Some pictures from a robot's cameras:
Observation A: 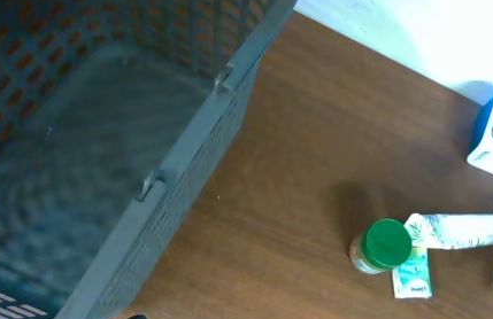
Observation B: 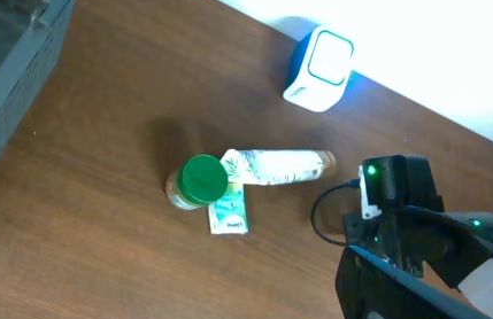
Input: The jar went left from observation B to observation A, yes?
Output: no
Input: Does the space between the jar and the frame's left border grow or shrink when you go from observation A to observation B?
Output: shrink
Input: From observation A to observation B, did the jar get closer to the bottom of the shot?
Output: no
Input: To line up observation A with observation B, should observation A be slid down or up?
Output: up
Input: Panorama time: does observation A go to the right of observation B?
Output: no
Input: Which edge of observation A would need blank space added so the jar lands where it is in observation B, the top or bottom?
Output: bottom
